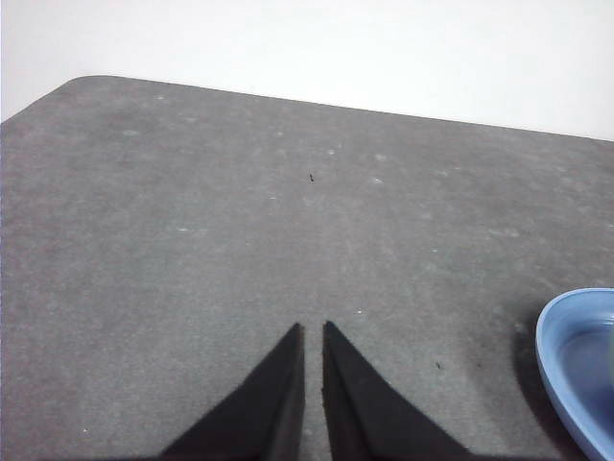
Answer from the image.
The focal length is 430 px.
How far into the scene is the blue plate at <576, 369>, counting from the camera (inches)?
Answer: 11.5 in.
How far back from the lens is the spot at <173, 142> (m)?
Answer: 0.507 m.
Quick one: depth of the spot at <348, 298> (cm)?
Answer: 32.2 cm.
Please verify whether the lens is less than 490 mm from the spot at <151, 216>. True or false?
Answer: True.
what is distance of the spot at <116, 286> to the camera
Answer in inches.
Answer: 11.7 in.
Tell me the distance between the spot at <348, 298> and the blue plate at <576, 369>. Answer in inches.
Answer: 6.2 in.
